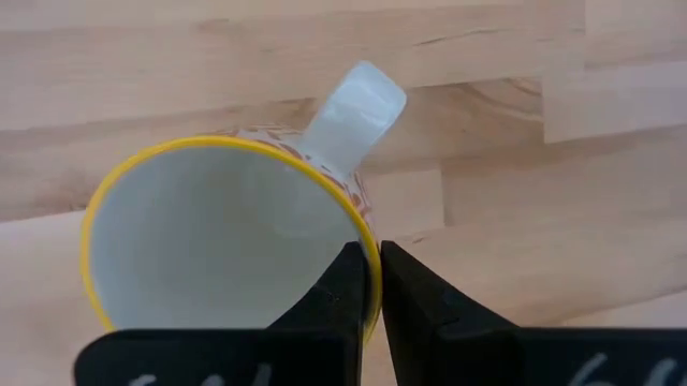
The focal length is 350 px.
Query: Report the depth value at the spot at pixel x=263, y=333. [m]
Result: 0.035 m
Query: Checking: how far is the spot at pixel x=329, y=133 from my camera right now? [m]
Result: 0.095 m
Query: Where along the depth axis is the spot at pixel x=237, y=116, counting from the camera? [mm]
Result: 198 mm
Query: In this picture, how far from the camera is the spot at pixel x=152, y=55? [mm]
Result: 184 mm
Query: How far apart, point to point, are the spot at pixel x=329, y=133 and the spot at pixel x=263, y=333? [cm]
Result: 6.7 cm
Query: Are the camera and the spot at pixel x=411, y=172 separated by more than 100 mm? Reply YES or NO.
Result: YES
